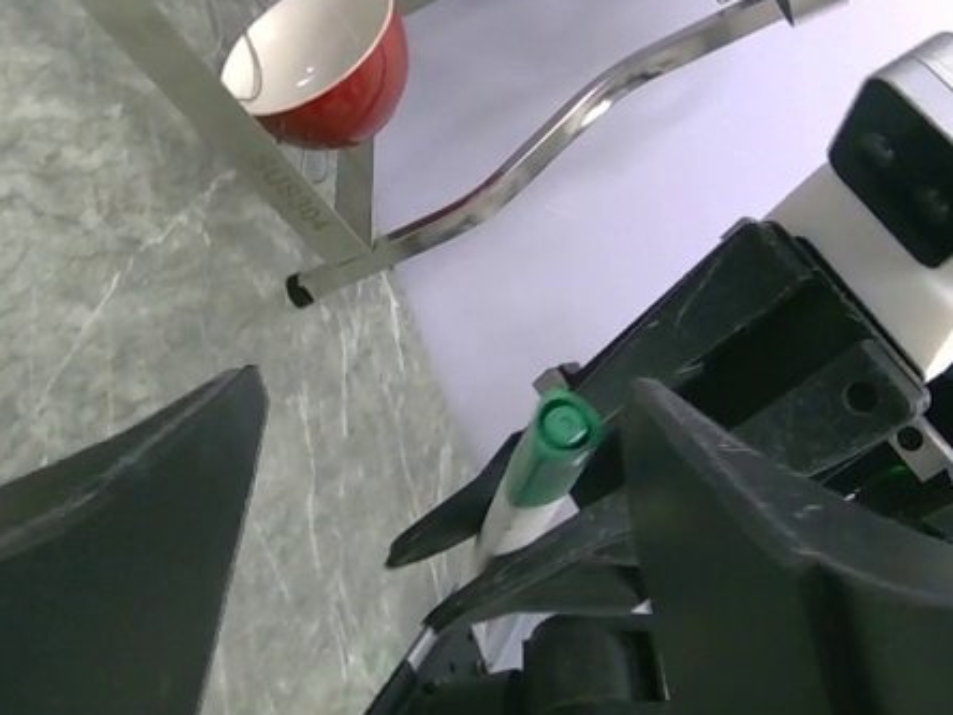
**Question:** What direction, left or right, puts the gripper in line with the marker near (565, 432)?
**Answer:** Right, judging by the image.

